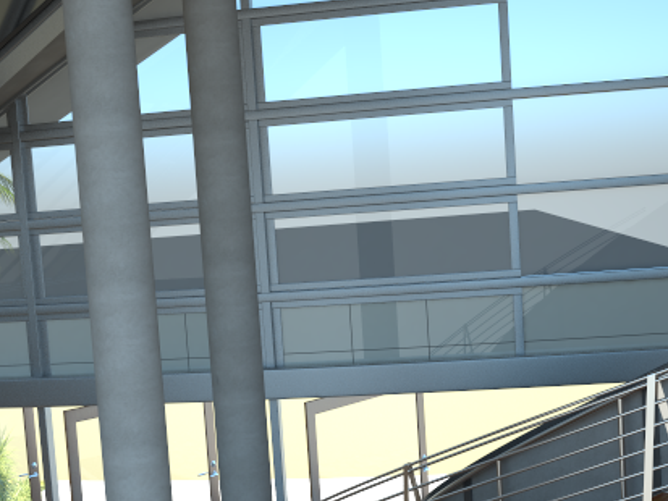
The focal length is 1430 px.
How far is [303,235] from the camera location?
1419 cm

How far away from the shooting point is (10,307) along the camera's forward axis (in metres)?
14.9

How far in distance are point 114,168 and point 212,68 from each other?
7.96 ft

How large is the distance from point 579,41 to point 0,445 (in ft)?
26.0

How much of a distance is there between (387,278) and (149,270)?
20.4 ft

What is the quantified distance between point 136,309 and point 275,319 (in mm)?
6343

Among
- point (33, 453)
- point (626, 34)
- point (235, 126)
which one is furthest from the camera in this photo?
point (33, 453)

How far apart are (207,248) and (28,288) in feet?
16.9

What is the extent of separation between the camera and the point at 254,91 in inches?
558

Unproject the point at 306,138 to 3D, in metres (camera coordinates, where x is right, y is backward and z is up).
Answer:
(-0.27, -14.14, 1.08)

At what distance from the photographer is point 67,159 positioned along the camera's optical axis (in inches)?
579

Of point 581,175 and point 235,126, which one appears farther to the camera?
point 581,175

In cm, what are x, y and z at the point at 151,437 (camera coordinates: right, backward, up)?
(-103, -798, -105)

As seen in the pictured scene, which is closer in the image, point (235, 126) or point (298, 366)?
point (235, 126)

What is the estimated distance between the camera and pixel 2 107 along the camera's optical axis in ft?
48.6

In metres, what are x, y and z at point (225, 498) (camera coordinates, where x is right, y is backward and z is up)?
(-0.79, -10.31, -1.80)

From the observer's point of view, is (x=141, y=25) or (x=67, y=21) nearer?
(x=67, y=21)

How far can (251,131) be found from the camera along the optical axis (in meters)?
14.2

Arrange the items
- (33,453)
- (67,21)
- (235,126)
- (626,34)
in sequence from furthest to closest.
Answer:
(33,453), (626,34), (235,126), (67,21)

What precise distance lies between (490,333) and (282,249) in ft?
7.24

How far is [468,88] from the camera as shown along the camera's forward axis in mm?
13867

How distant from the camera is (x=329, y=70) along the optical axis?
14075mm

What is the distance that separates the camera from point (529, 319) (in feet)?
45.6
